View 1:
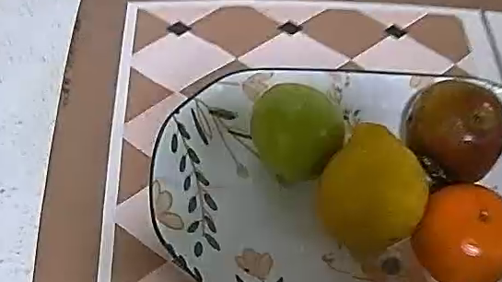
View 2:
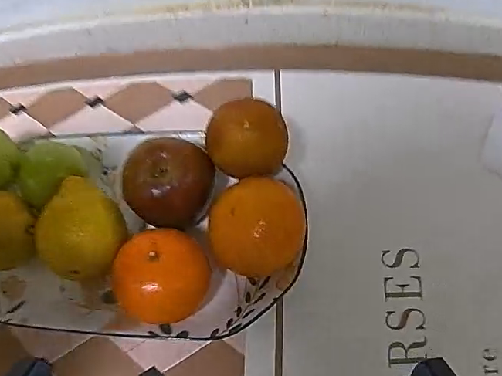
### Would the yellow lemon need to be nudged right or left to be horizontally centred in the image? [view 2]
Right.

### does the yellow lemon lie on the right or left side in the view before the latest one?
Right.

